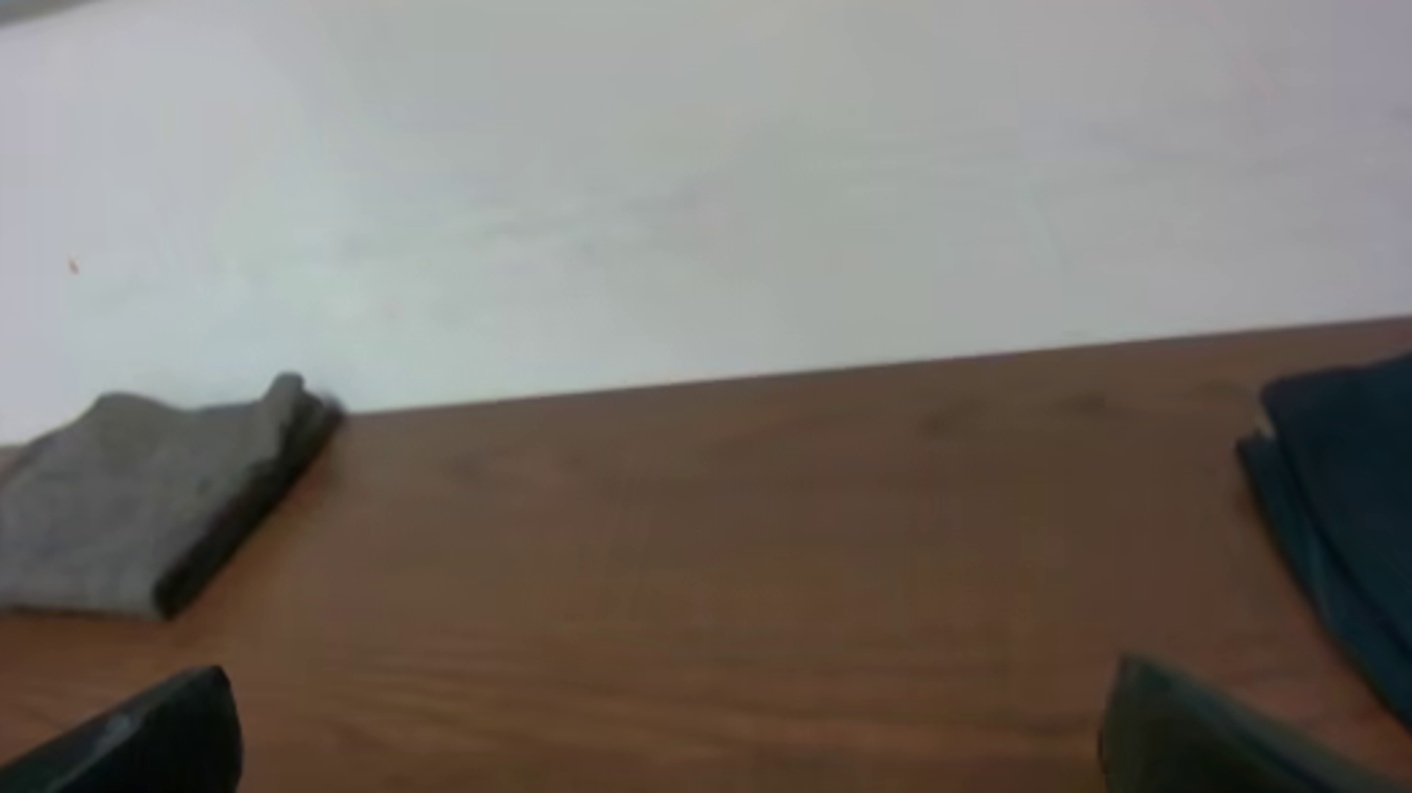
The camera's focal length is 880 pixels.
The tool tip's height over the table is 0.229 m.
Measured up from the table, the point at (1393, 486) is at 0.030 m.
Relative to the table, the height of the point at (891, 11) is 0.234 m.
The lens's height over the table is 0.304 m.
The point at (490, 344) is 0.052 m above the table.
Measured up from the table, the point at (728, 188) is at 0.145 m.
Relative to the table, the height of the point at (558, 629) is 0.000 m.
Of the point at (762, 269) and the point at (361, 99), the point at (762, 269) is lower.
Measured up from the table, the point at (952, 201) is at 0.115 m.
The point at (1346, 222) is 0.069 m above the table.
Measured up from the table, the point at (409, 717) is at 0.000 m.
